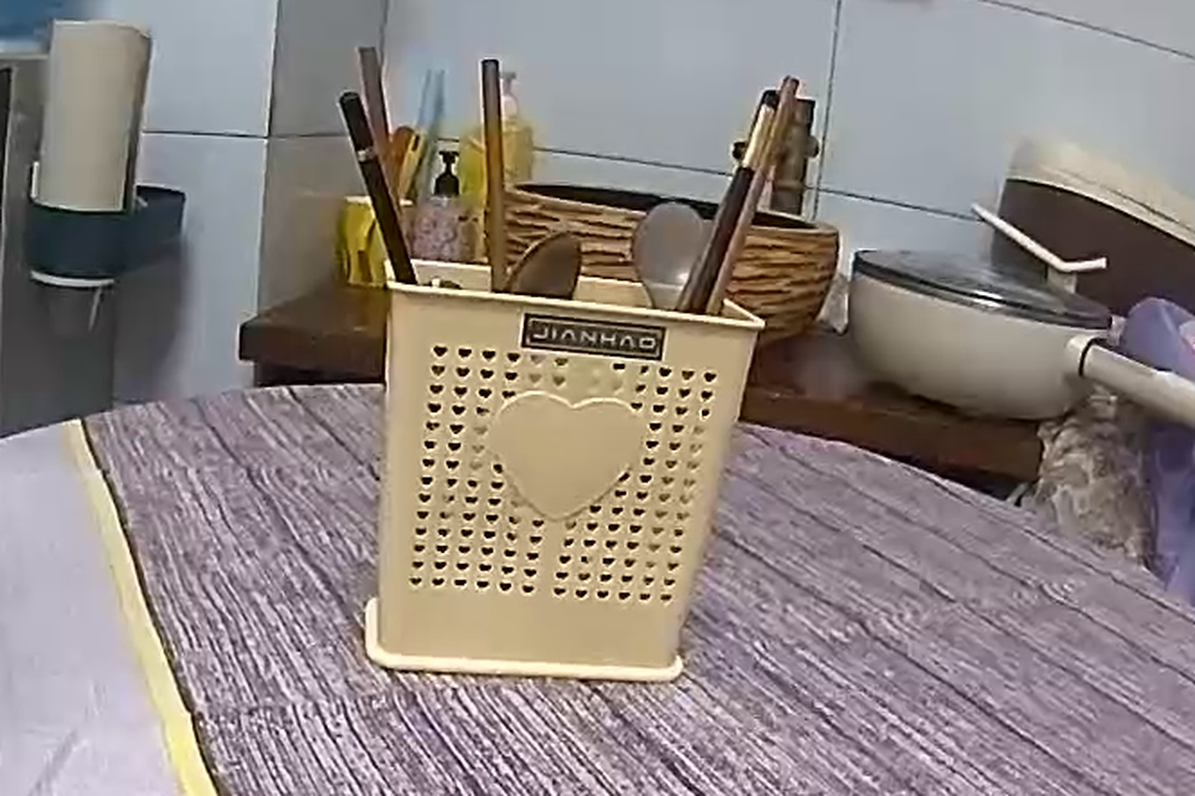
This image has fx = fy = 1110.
[request] Looking at this photo's reflection in a mirror, which side of the picture is the pale lilac cloth near 47,773 on, left or right?
[reply] right
[request] If the pale lilac cloth near 47,773 were pushed to the right in the image, would it end up nearer the photo's centre?
[reply] yes
